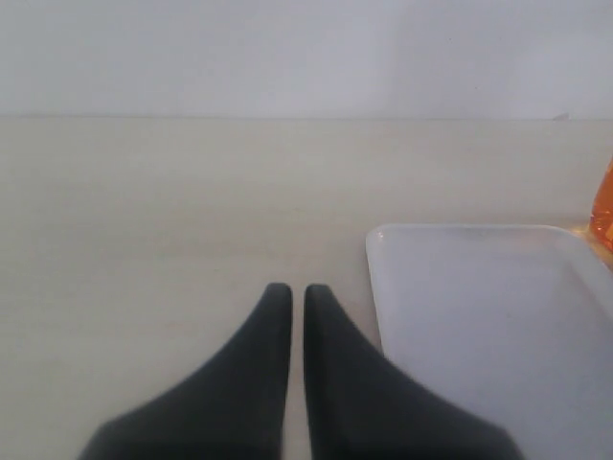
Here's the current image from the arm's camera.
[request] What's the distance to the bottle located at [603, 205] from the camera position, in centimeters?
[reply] Estimated at 43.9cm.
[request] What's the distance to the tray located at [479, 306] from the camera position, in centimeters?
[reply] Estimated at 36.8cm.
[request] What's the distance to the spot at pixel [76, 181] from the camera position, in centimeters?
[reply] Estimated at 50.5cm.
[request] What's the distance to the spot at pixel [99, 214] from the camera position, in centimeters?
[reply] Estimated at 45.9cm.
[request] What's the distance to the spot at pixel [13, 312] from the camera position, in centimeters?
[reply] Estimated at 35.4cm.
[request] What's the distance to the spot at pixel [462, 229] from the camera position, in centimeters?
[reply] Estimated at 44.6cm.
